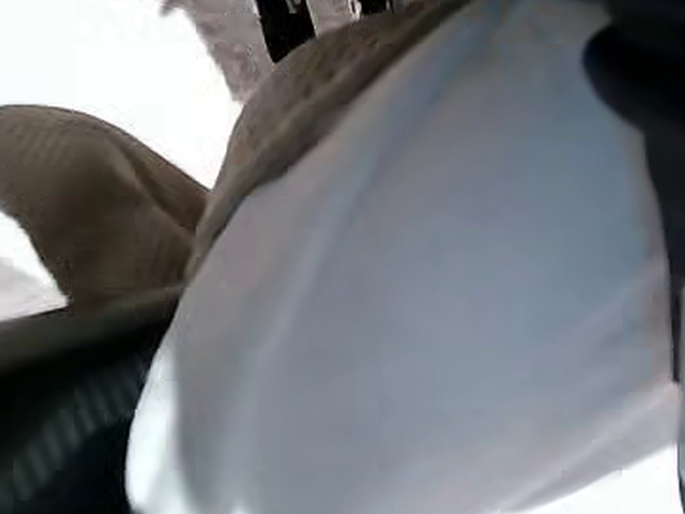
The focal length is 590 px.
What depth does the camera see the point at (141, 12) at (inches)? The point at (141, 12) sits about 11 in away.
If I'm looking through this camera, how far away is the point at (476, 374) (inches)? Looks like 3 in.
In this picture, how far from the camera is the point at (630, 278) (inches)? Its depth is about 3 in.
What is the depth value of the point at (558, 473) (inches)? I'd say 4 in.
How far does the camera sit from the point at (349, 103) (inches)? Looks like 3 in.
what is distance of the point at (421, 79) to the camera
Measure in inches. Estimated at 3 in.
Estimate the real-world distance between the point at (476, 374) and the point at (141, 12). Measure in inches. About 11 in, straight-line.
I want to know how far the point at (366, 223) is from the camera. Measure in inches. Roughly 3 in.
